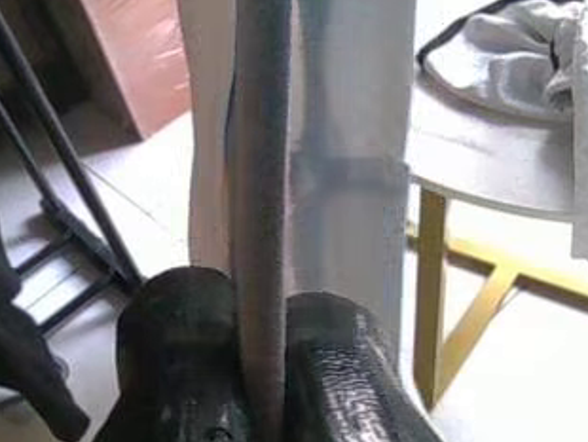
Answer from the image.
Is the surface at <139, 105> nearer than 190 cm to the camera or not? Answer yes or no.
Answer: yes
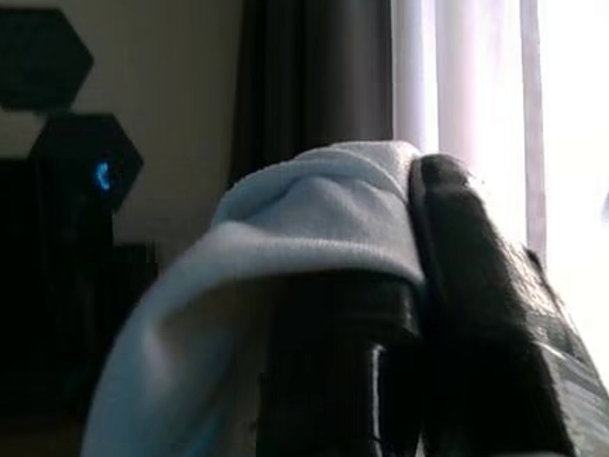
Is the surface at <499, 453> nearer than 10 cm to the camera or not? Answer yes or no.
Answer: yes
